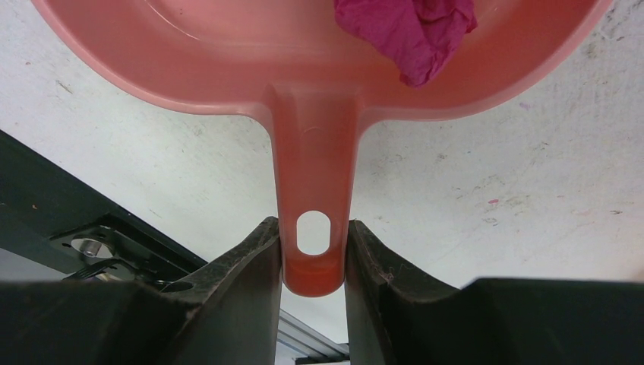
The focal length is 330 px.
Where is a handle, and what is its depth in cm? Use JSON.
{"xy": [314, 133], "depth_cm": 10.4}
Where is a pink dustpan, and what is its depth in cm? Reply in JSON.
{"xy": [258, 58], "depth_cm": 11.2}
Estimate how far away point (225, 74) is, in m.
0.106
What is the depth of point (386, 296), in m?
0.039
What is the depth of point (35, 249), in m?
0.263
